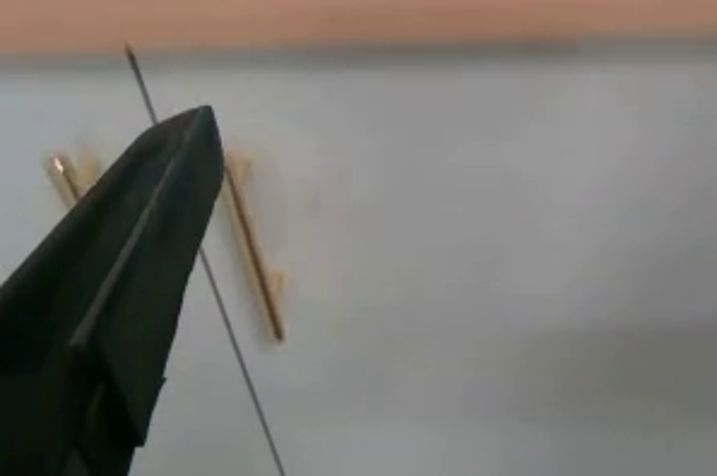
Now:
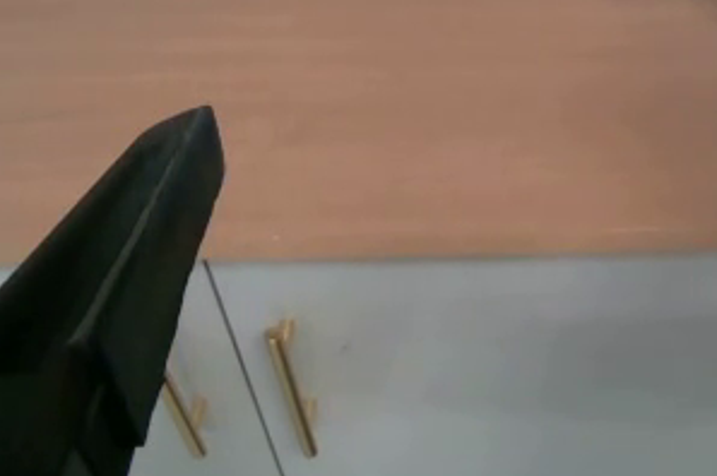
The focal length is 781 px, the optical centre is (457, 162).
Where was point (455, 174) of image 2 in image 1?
out of view
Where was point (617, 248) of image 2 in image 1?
[657, 24]
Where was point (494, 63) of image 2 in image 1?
out of view
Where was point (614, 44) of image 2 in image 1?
out of view
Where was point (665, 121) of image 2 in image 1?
out of view
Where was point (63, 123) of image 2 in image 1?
out of view
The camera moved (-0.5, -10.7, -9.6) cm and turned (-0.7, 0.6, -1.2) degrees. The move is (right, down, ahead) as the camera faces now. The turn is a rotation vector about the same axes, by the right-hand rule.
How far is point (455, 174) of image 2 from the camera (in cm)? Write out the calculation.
Match in image 1: out of view, so can't triangulate
Depth by eye ~ 46.6 cm
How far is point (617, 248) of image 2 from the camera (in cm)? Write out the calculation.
Match in image 1: (657, 24)
Lens distortion: small
Without the rotation = (657, 24) rotated by (0.7, -0.6, 1.2) degrees = (652, 19)
Parallax in y = 19 - 248 = -229 px
Pixels from centre = 19 - 162 = -143 px
Depth = (focal length * move down - pixels from centre * move ahead) / parallax = (781 * (-10.7) - (-143) * (-9.6)) / (-229) = (-8356.7 - 1372.8) / (-229) = -9729.5 / (-229) = 42.5 cm
